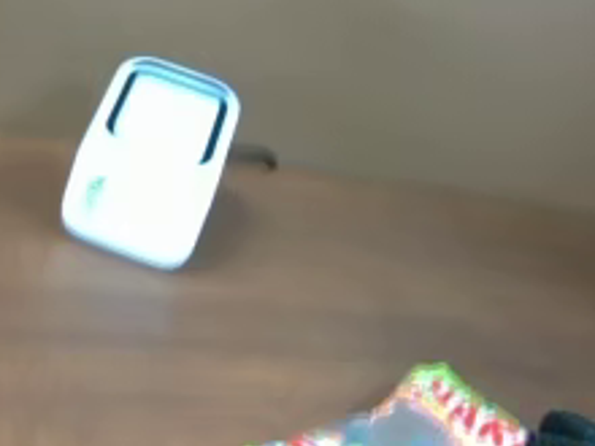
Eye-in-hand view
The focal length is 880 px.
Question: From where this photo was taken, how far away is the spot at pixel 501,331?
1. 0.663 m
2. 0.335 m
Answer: 1

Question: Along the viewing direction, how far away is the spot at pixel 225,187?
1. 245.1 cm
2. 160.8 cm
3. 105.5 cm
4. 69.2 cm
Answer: 4

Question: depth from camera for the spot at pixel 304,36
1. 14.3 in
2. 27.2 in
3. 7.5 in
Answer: 2

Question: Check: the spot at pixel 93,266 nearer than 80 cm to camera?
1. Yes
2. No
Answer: 1

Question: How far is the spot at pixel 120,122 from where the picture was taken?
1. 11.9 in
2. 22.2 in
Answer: 2

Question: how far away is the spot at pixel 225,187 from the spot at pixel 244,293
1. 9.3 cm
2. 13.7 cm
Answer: 2

